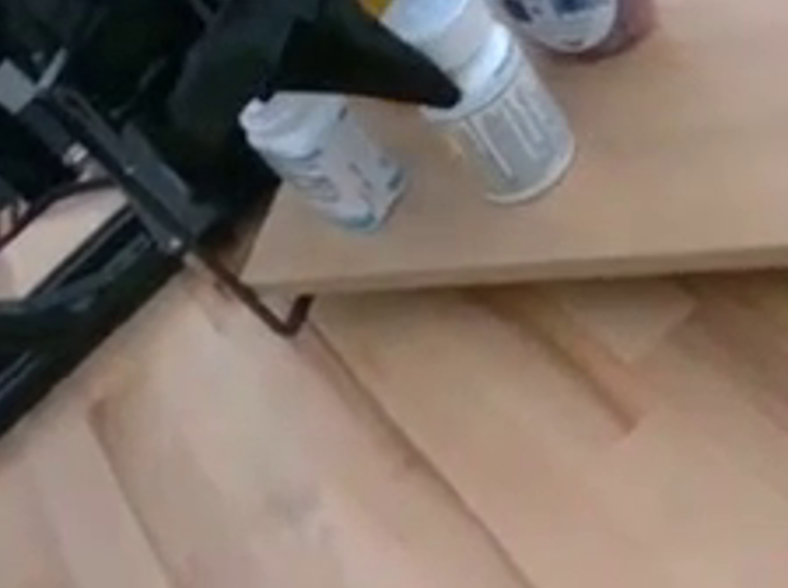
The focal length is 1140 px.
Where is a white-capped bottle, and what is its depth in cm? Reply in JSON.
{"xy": [506, 127], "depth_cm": 47.8}
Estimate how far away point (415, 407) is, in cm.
54.6
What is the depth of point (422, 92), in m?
0.456
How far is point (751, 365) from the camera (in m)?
0.468
